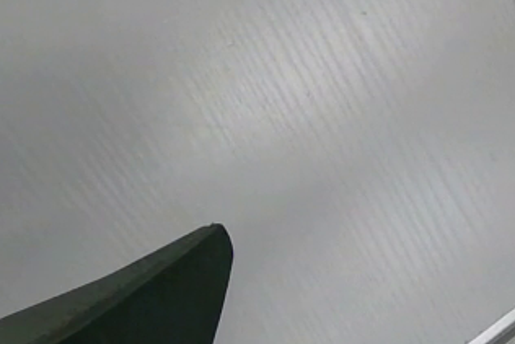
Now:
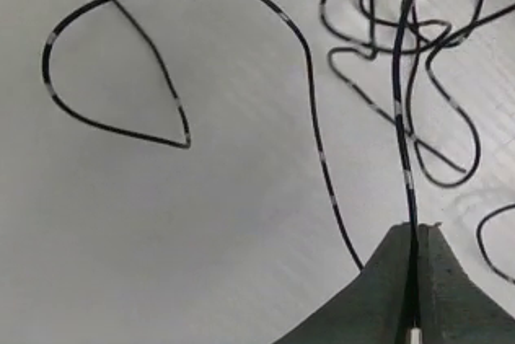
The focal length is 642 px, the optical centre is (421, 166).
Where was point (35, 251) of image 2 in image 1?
out of view
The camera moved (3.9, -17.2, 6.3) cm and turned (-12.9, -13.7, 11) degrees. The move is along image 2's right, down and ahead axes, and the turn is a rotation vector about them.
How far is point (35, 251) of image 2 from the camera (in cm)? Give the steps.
In image 1: out of view, so can't triangulate
Depth ≈ 19.8 cm
